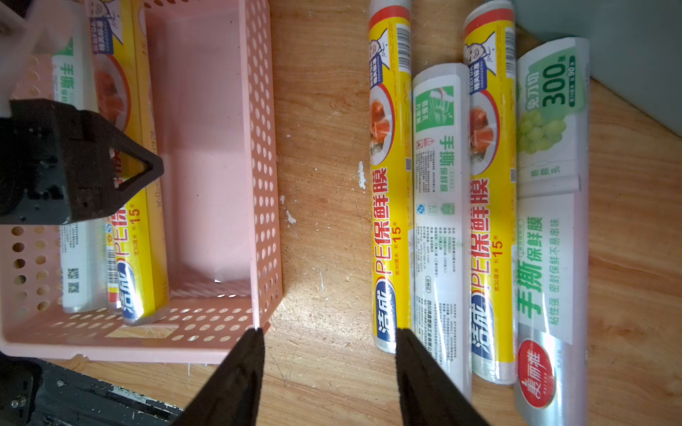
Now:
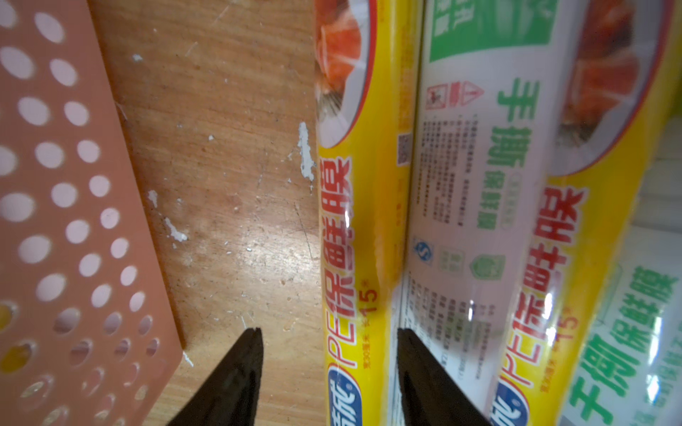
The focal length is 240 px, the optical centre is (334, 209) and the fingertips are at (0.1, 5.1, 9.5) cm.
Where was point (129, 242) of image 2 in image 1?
[274, 216]
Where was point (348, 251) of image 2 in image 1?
[386, 208]
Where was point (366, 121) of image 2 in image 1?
[392, 153]
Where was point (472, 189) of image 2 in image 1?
[436, 175]
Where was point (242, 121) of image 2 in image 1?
[332, 161]
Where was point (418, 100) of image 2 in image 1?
[413, 146]
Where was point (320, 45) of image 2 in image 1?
[373, 128]
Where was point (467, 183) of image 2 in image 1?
[434, 173]
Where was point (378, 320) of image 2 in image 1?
[402, 245]
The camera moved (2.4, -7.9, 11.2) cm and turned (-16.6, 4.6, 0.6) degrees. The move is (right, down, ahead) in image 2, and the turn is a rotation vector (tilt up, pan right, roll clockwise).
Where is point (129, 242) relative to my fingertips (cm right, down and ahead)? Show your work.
Match in image 1: (274, 216)
Lens distortion: small
With the camera's turn undone = (274, 216) rotated by (16.6, -4.6, -0.6) degrees = (250, 145)
Shift in x = 250 - 129 = 121 px
Pixels from centre = 250 - 334 = -84 px
Depth = (focal length * move right - pixels from centre * move ahead) / shift = (240 * 2.4 - (-84) * 11.2) / 121 = (576 - (-940.8)) / 121 = 1516.8 / 121 = 12.5 cm
Right of the camera = (x - centre x) * depth / focal length = (129 - 334) * 12.5 / 240 = -10.7 cm
Down from the camera = (y - centre y) * depth / focal length = (242 - 209) * 12.5 / 240 = 1.7 cm
Offset = (right, down, depth) - fingertips = (-10.7, 1.7, 12.5) - (0.1, 5.1, 9.5) = (-10.8, -3.4, 3.0) cm
Between the fingers? no
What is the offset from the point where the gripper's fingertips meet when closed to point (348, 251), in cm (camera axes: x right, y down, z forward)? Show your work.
Match in image 1: (386, 208)
Lens distortion: small
With the camera's turn undone = (386, 208) rotated by (16.6, -4.6, -0.6) degrees = (367, 136)
Shift in y = 136 - 251 = -115 px
Pixels from centre = 136 - 209 = -73 px
Depth = (focal length * move down - pixels from centre * move ahead) / shift = (240 * (-7.9) - (-73) * 11.2) / (-115) = (-1896 - (-817.6)) / (-115) = -1078.4 / (-115) = 9.4 cm
Right of the camera ≈ 0.6 cm
Down from the camera ≈ 1.5 cm
Offset = (right, down, depth) - fingertips = (0.6, 1.5, 9.4) - (0.1, 5.1, 9.5) = (0.5, -3.6, -0.1) cm
Between the fingers? no
